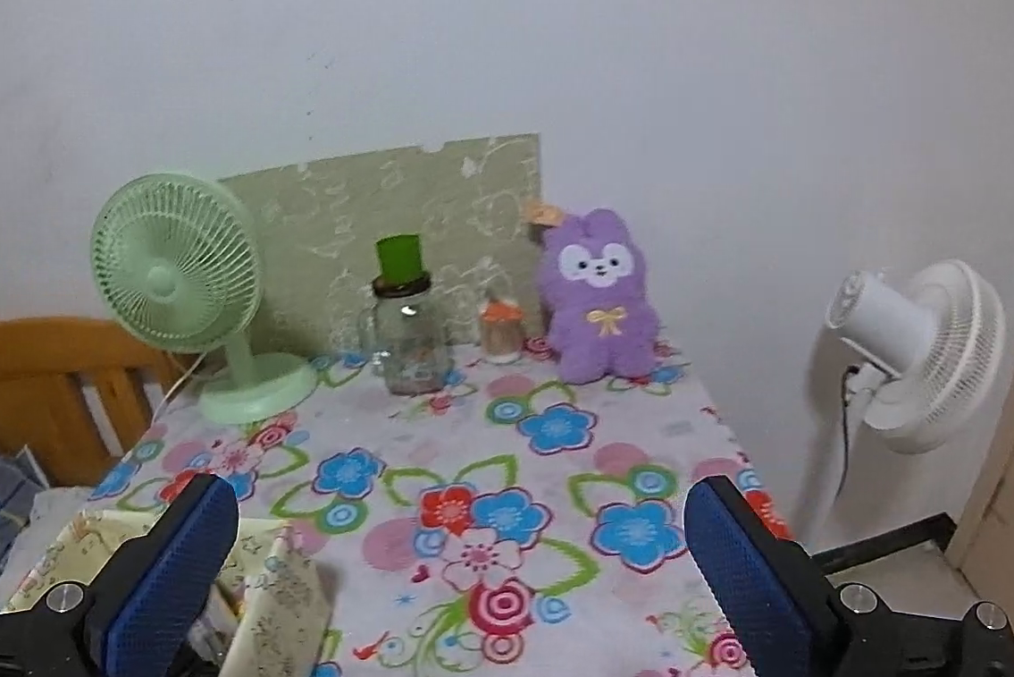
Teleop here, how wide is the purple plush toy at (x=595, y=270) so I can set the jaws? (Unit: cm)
12.3 centimetres

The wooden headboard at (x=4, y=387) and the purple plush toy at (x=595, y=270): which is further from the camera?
The wooden headboard

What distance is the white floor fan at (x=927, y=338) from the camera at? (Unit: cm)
54.3 centimetres

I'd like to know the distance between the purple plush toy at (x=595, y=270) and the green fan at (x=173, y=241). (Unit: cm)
48.2 centimetres

